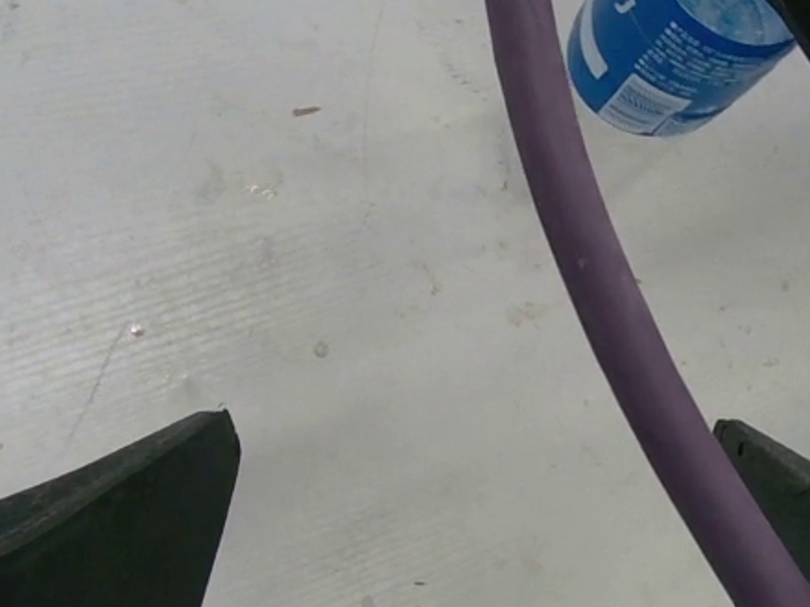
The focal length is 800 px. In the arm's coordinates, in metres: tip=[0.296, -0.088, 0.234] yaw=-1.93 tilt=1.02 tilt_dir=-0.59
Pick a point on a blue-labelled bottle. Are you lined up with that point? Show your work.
Blue-labelled bottle: pixel (678, 41)
Where the gripper would land if lowered vertically: (470, 429)
Error right in the picture ≈ 0.078 m
Error up in the picture ≈ 0.111 m
Picture right, in the arm's axes = (cos(yaw), sin(yaw)) = (cos(-1.93), sin(-1.93)) = (-0.352, -0.936)
Picture up, in the arm's axes = (-sin(yaw), cos(yaw)) = (0.936, -0.352)
Move = error right × picture right + error up × picture up = 0.078 × (-0.352, -0.936) + 0.111 × (0.936, -0.352) = (0.076, -0.112) m
Target = tip + move = (0.296, -0.088) + (0.076, -0.112) = (0.372, -0.200) m
Distance to move = √(0.076² + (-0.112)²) = 0.135 m
Lined up (within 0.02 m)? 0.135 ≥ 0.02, so no
